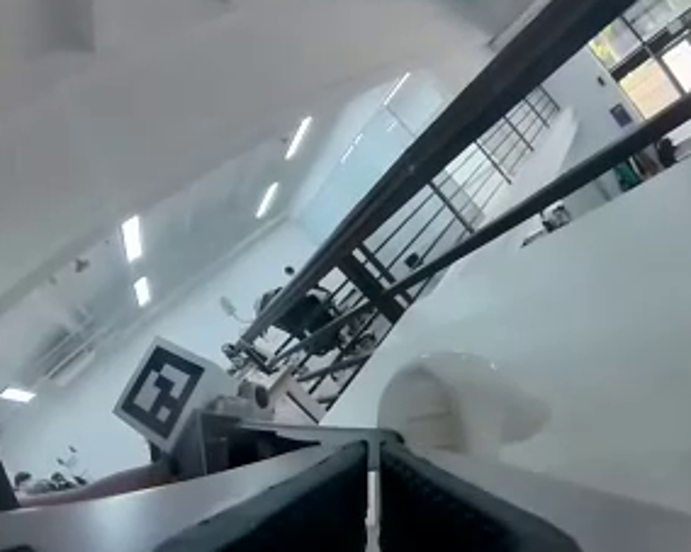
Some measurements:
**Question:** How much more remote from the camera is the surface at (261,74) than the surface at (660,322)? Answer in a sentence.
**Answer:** The depth of the surface at (261,74) minus the depth of the surface at (660,322) comes out to 10.9 feet.

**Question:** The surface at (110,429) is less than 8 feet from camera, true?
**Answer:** no

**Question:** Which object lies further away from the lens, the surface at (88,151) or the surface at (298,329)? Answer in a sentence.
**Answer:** Between the surface at (88,151) and the surface at (298,329), the more distant from the lens is the surface at (298,329).

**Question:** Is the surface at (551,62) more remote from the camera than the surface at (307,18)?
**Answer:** no

